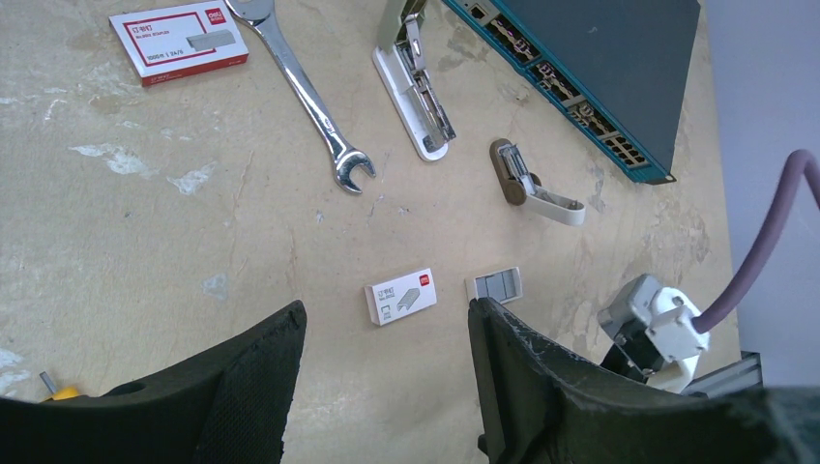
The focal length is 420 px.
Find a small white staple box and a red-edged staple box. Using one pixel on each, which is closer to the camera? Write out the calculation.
Small white staple box: at (401, 297), depth ≈ 32.3 cm
Red-edged staple box: at (178, 41), depth ≈ 25.5 cm
Comparison: 25.5 < 32.3
Closer to the camera: red-edged staple box
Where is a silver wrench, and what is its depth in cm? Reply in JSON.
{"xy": [308, 95], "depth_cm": 30.8}
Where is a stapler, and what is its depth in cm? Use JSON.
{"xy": [418, 97], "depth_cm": 33.6}
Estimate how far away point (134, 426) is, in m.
0.055
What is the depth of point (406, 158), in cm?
35.4
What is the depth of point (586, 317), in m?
0.466
